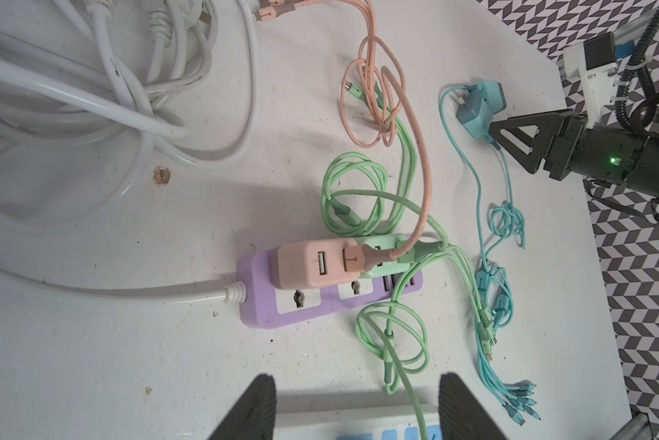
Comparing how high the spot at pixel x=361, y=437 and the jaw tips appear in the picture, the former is lower.
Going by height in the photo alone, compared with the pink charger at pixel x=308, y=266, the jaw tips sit lower.
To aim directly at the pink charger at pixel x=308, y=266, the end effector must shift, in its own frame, down.
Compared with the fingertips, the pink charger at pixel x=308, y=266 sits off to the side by 0.9 in to the left.
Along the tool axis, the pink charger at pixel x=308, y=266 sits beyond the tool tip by 3.4 in.
